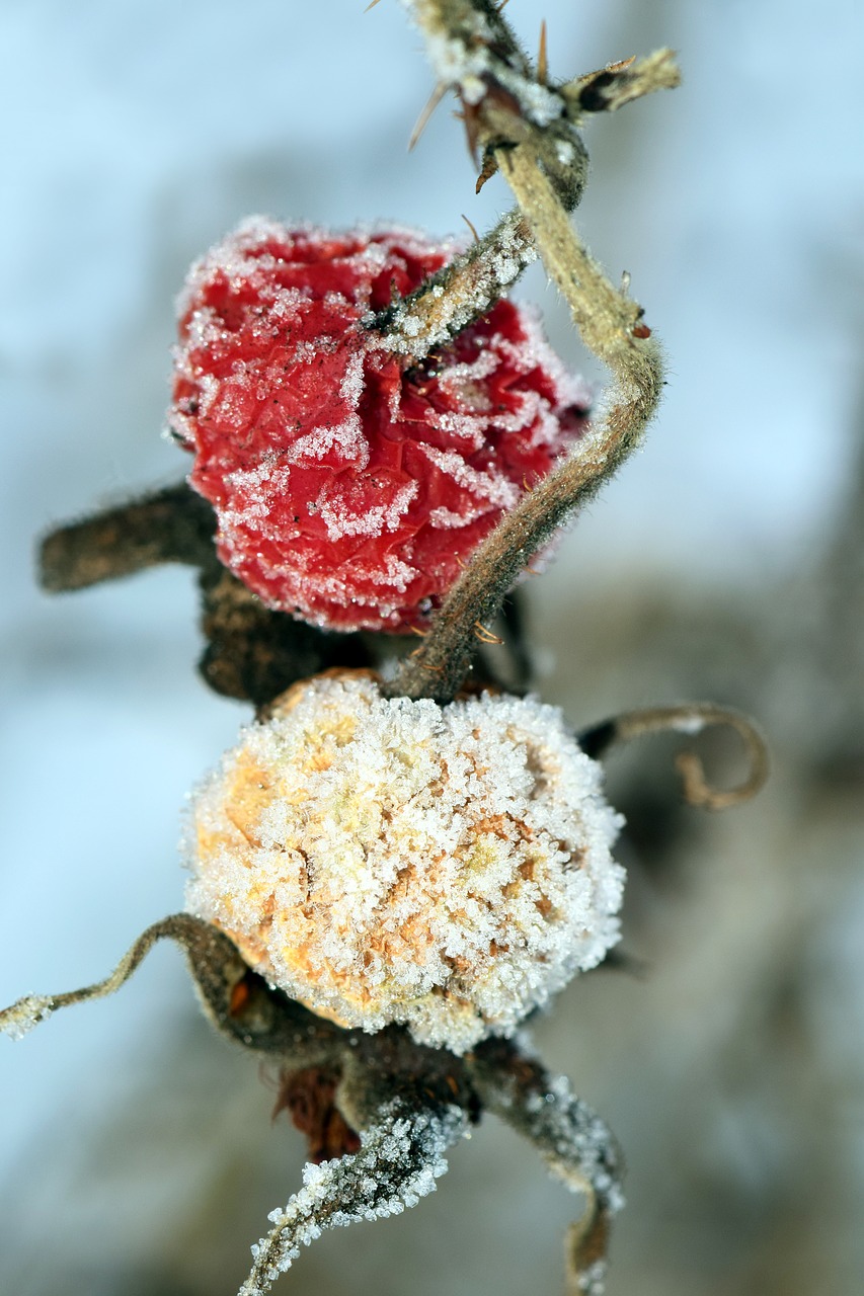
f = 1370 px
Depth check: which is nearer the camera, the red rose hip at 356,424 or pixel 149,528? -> Going with the red rose hip at 356,424.
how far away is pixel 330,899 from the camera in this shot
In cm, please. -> Pixel 330,899 sits about 6 centimetres away.
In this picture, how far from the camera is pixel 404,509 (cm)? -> 7 centimetres.
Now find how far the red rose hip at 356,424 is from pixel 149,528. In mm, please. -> Looks like 25 millimetres.
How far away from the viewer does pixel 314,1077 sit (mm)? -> 76 millimetres from the camera.
